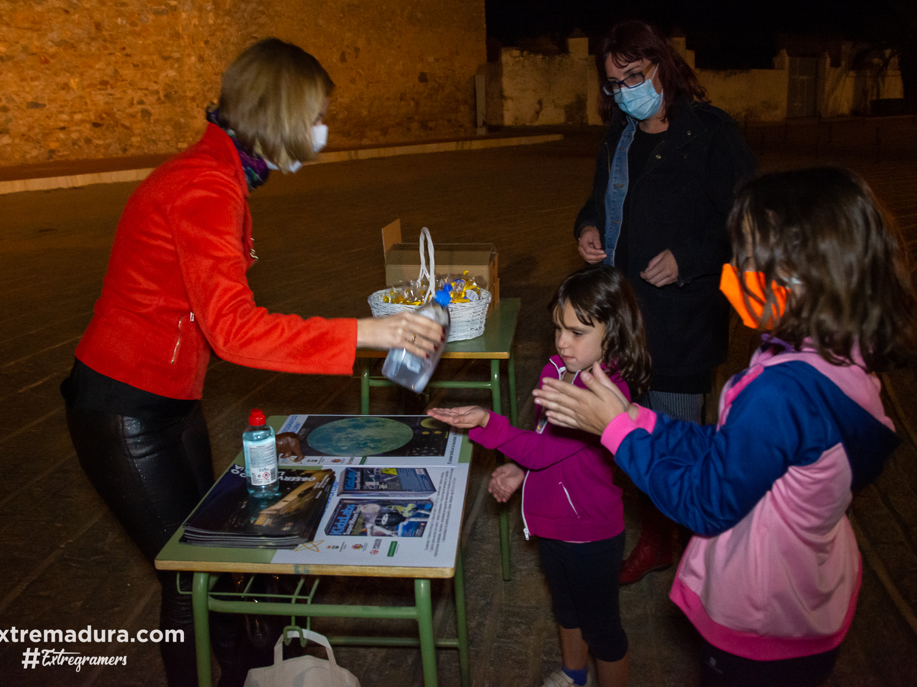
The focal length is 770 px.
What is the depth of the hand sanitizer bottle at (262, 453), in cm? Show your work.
Edges: (256, 408), (264, 498)
Real size ~ 19.9 cm
Size in pixels = sqrt((264 - 256)**2 + (498 - 408)**2) = 90 px
Distance = focal length * real size / size in pixels = 770 * 19.9 / 90 = 170.3 cm
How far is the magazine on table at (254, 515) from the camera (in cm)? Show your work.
Edges: (183, 540), (333, 471)
Real size ~ 35.1 cm
Size in pixels = sqrt((333 - 183)**2 + (540 - 471)**2) = 165 px
Distance = focal length * real size / size in pixels = 770 * 35.1 / 165 = 163.8 cm
